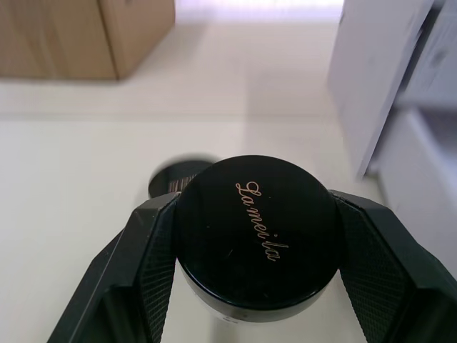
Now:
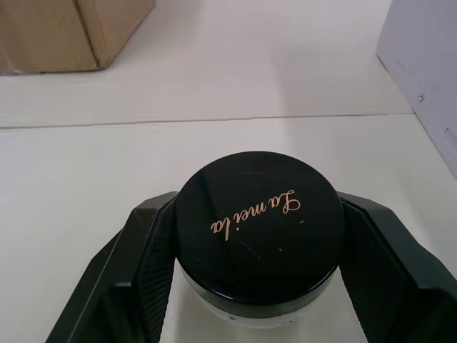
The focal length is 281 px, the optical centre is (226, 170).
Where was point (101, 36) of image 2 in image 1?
[121, 56]
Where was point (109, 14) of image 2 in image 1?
[128, 41]
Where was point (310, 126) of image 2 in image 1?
[260, 124]
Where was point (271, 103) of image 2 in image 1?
[236, 108]
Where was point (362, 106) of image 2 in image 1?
[299, 113]
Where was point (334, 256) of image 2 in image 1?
on the gripper
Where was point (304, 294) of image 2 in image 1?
on the gripper
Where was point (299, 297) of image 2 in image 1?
on the gripper
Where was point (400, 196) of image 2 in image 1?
hidden
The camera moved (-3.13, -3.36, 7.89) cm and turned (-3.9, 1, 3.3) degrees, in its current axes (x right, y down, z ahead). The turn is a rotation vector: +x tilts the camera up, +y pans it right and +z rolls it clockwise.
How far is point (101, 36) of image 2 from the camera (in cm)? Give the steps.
Match in image 1: (121, 56)
Lens distortion: small
With the camera's turn undone = (121, 56) rotated by (3.9, -1, -3.3) degrees = (105, 39)
Shift in x = 105 - 101 = 4 px, too small to triangulate
Depth ~ 23.1 cm
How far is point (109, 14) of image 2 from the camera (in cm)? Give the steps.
Match in image 1: (128, 41)
Lens distortion: small
With the camera's turn undone = (128, 41) rotated by (3.9, -1, -3.3) degrees = (111, 22)
Shift in y = 22 - 14 = 8 px, too small to triangulate
Depth ~ 24.3 cm
